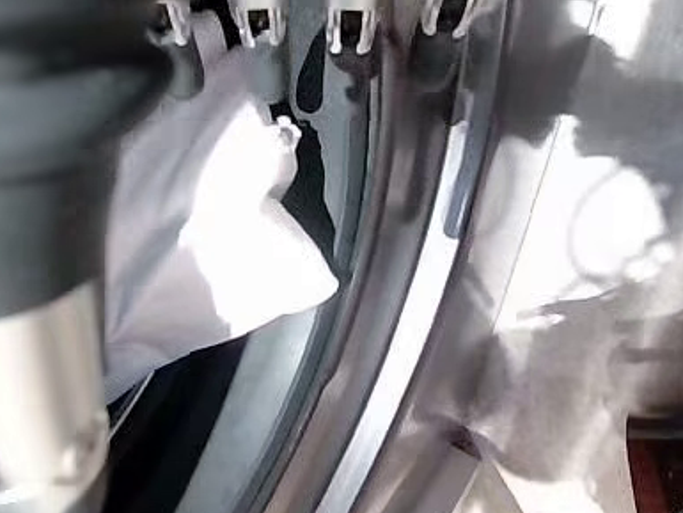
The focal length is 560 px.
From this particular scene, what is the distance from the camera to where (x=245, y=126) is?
194 millimetres

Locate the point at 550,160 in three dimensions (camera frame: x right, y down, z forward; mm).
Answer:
(156, -72, 439)

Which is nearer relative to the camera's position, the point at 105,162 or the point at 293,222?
the point at 105,162

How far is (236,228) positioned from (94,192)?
13.7 centimetres

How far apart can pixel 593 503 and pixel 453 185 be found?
38.7 cm

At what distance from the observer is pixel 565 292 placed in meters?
0.468

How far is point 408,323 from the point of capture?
30.5 centimetres

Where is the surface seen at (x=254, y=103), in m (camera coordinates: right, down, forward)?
(-0.031, -0.054, 0.194)

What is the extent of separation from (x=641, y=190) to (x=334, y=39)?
347mm

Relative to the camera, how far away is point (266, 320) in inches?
8.95

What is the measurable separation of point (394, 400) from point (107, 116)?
10.60 inches

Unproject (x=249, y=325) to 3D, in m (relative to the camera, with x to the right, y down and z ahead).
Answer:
(-0.038, 0.029, 0.230)

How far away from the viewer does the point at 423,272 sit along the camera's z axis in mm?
305

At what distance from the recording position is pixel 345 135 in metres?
0.216

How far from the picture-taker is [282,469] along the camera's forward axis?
0.819ft

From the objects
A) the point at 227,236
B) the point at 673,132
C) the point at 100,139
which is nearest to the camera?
the point at 100,139

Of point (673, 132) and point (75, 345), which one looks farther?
point (673, 132)

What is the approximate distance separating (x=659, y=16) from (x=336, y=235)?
1.040 ft

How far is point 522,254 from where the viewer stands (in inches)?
18.34

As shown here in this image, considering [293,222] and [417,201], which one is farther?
[417,201]

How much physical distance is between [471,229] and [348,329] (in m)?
0.100

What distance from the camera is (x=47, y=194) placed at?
56 mm

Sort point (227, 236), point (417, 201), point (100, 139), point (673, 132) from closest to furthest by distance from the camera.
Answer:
point (100, 139) → point (227, 236) → point (417, 201) → point (673, 132)
